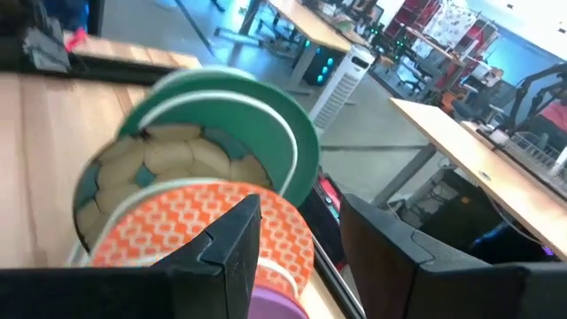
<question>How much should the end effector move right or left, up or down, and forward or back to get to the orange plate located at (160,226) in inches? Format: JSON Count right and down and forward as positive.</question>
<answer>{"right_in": -4, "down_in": 3, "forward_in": 4}</answer>
